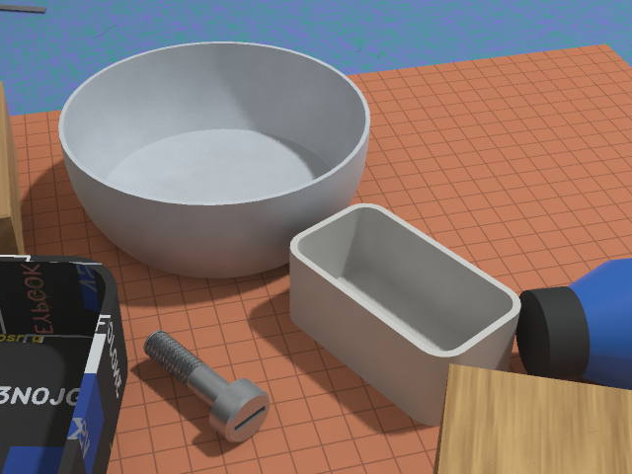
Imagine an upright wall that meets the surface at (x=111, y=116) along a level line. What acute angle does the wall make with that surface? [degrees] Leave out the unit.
11

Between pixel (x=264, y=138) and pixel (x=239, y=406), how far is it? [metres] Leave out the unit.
0.170

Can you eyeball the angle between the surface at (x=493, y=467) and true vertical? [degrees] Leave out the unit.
90

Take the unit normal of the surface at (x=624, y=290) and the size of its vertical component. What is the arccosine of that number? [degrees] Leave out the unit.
27

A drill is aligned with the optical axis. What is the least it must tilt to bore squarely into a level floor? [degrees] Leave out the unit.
51

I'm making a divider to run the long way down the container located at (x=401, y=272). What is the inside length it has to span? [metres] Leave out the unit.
0.071

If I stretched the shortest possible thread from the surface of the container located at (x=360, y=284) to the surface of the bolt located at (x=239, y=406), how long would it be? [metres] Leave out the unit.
0.036

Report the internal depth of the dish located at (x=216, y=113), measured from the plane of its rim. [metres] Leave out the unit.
0.039

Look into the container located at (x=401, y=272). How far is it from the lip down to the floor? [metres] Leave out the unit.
0.029

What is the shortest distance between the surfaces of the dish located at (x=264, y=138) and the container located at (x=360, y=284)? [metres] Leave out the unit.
0.007

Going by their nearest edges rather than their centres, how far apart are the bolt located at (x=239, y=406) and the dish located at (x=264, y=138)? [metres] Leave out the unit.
0.033

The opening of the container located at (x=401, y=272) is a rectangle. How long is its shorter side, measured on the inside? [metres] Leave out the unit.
0.038

